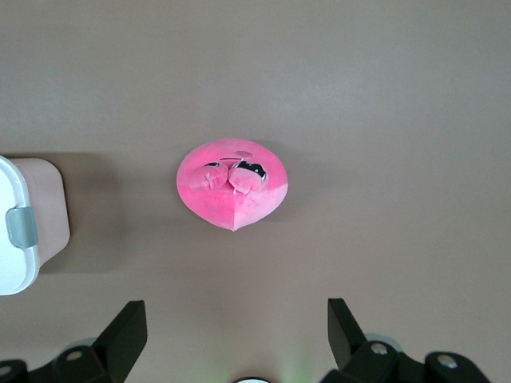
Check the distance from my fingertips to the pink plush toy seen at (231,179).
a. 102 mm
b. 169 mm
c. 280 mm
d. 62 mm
c
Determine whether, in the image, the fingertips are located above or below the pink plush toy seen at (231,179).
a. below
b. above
a
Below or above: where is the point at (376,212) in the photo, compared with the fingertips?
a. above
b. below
a
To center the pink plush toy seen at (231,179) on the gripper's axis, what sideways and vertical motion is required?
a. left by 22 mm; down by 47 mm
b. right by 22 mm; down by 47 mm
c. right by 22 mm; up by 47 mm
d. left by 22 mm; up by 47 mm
d
